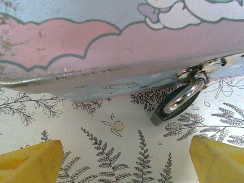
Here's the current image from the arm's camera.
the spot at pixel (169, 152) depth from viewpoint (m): 0.110
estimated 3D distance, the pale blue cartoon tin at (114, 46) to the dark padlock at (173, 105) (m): 0.048
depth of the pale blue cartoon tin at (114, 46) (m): 0.045
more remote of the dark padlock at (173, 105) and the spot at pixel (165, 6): dark padlock at (173, 105)
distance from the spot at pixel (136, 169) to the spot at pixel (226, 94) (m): 0.092
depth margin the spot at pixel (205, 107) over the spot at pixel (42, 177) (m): 0.044
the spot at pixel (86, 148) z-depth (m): 0.110
